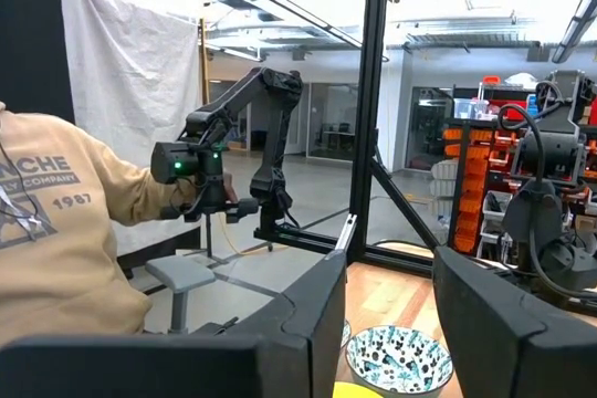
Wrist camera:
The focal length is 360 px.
<question>I need to center on the bowl at pixel (398, 359). Shift left or right?</question>
<answer>right</answer>
<question>Going 58 centimetres along the direction the fingers point: short of the bowl at pixel (398, 359) still? Answer yes or no.</question>
<answer>no</answer>
<question>I'm the arm. In my wrist camera, how far is the bowl at pixel (398, 359) above or below where I'm pointing?</question>
<answer>28.0 centimetres down</answer>
